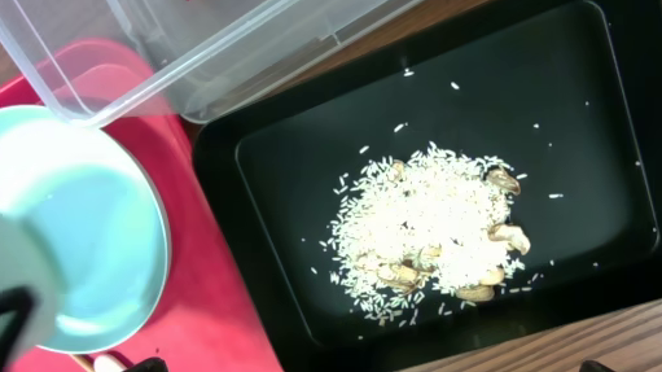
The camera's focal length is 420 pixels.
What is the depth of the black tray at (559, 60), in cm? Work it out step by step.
Actual size: about 19.7 cm
Opposite edges: (414, 36), (500, 341)
Size in the image = sqrt((500 - 414)^2 + (341 - 36)^2) = 317 px
Distance from the camera = focal length * actual size / size in the image = 420 * 19.7 / 317 = 26.1 cm
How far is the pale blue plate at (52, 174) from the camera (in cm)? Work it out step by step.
Actual size: about 17.7 cm
Opposite edges: (5, 108), (135, 331)
Size in the image = sqrt((135 - 5)^2 + (331 - 108)^2) = 258 px
Distance from the camera = focal length * actual size / size in the image = 420 * 17.7 / 258 = 28.8 cm
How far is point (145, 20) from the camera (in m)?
0.275
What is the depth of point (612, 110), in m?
0.254
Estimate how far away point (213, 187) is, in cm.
26.7
